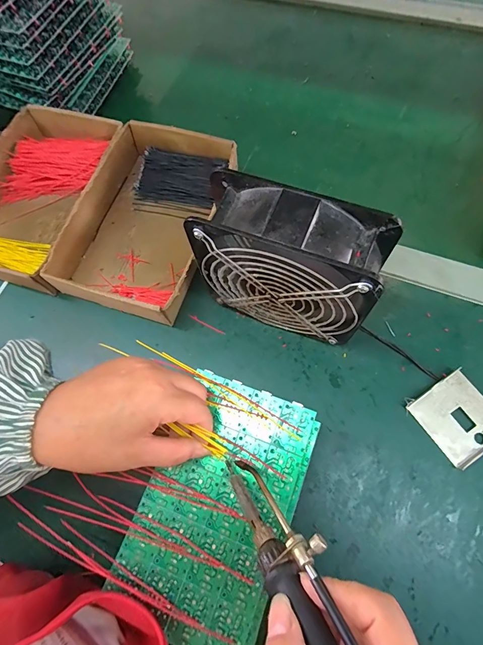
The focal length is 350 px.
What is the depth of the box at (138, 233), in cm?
40.6
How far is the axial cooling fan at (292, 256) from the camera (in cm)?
31.2
